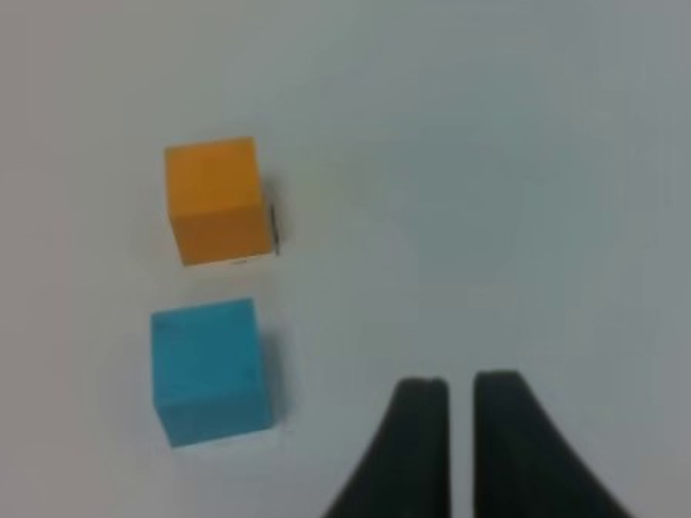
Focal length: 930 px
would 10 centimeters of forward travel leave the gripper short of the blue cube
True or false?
true

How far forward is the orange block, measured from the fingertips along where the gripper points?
27.9 centimeters more.

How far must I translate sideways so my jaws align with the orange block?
It comes to 8.5 centimeters left.

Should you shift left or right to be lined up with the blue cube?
Left, no doubt.

